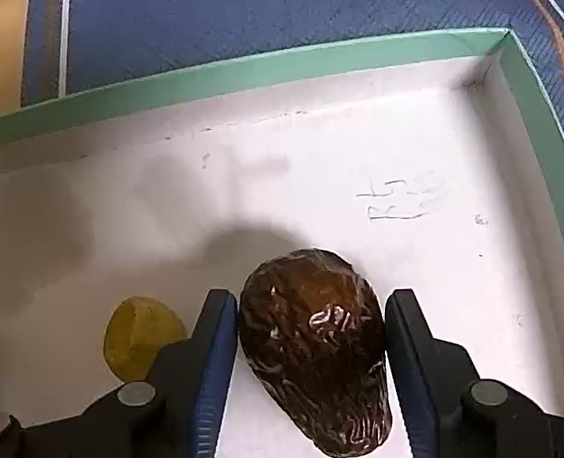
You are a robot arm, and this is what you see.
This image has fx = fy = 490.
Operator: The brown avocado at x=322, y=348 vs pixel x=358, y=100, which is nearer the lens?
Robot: the brown avocado at x=322, y=348
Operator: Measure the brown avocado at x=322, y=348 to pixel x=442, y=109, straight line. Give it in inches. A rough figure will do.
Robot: about 4 inches
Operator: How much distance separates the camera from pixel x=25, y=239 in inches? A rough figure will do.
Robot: about 6 inches
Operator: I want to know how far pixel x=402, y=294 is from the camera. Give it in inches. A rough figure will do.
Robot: about 4 inches
